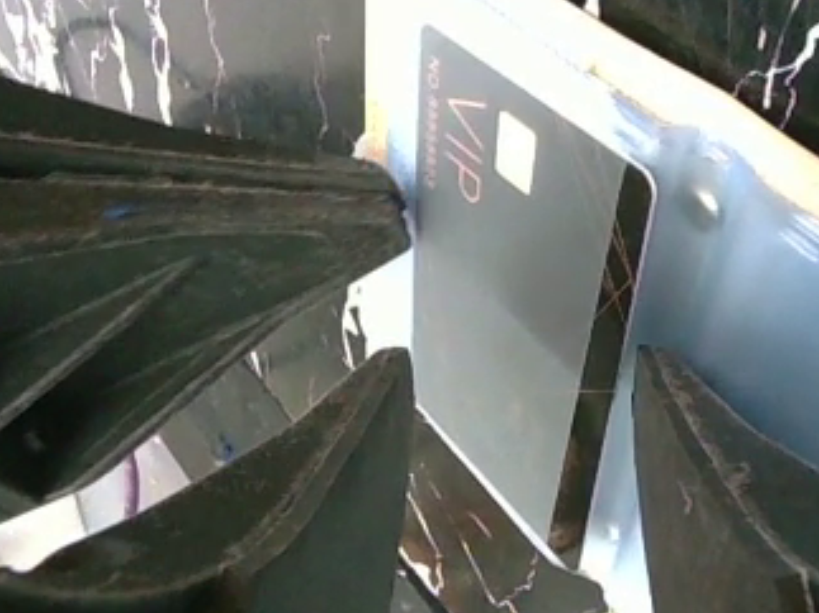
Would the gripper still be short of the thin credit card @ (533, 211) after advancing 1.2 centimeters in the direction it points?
Yes.
